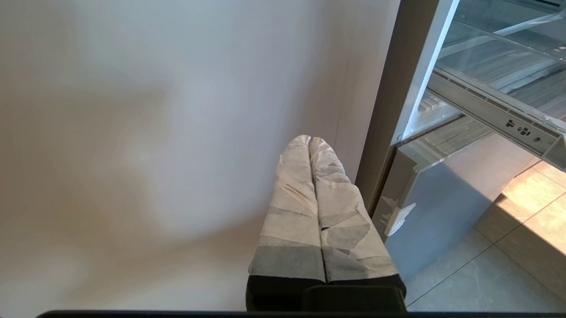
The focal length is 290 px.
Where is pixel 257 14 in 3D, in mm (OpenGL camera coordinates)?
(-23, 131, -251)

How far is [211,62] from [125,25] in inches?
2.81

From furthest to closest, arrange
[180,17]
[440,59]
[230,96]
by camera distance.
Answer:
[440,59] → [230,96] → [180,17]

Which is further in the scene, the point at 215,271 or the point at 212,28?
the point at 215,271

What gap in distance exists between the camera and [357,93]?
0.396 m

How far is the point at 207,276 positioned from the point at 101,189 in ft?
0.867

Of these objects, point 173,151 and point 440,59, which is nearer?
point 173,151

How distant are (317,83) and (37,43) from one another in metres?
0.253

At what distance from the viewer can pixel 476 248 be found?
1.233 meters

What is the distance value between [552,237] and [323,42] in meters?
1.563

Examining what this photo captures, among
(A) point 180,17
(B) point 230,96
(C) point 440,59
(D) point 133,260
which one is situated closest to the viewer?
(A) point 180,17

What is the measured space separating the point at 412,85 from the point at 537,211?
144.3 centimetres

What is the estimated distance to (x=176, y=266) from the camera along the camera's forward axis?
0.413m

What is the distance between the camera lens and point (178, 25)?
223 millimetres

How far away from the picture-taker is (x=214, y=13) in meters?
0.232

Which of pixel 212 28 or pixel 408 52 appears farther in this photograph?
pixel 408 52

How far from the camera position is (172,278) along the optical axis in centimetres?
42.8

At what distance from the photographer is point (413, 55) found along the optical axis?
39.1 centimetres

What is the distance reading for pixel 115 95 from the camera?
22.9 centimetres

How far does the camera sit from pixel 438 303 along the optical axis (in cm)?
107.8

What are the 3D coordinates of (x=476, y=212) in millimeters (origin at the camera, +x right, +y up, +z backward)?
(649, -159, -976)

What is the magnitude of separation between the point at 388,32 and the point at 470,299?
1.147 meters

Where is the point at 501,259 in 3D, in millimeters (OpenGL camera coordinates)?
(901, -392, -1202)
